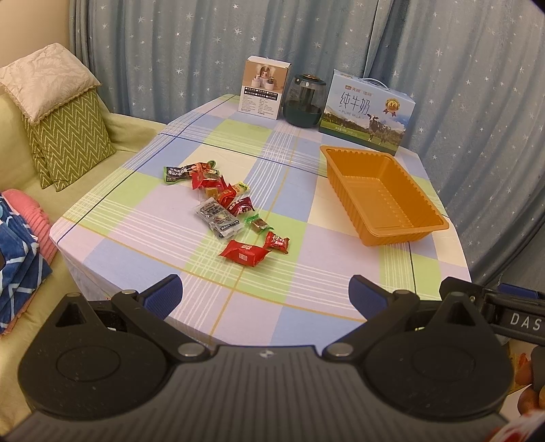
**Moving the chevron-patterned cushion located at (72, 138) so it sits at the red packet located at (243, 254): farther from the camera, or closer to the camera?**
closer

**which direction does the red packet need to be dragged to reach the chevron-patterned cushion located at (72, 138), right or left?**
left

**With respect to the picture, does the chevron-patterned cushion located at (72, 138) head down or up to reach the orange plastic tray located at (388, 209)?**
down

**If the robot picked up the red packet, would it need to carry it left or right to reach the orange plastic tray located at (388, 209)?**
right

